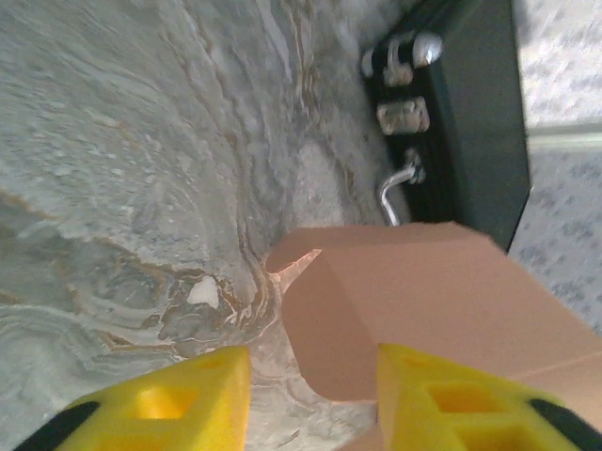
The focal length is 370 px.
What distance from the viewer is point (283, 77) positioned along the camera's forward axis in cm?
24.3

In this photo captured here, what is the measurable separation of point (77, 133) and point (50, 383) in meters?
0.110

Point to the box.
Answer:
[376, 319]

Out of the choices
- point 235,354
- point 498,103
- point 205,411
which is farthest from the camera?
point 498,103

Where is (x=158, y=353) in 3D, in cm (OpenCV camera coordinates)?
(-7.9, 6.8, 19.6)

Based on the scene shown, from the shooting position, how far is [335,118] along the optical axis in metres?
0.285

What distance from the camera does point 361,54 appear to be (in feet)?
0.993

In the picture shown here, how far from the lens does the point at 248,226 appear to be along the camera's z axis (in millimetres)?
234

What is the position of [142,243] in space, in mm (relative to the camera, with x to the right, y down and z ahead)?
(-82, 9, 185)

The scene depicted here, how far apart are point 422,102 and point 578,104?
0.549m

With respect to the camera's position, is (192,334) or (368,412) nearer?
(192,334)

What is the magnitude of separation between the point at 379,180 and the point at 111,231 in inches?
9.22

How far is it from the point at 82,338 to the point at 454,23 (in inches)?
12.39

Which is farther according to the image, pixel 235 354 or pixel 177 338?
pixel 177 338

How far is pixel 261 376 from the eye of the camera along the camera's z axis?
253 mm

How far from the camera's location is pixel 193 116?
19.8 cm

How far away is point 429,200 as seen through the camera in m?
0.348

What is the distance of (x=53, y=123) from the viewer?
0.500ft
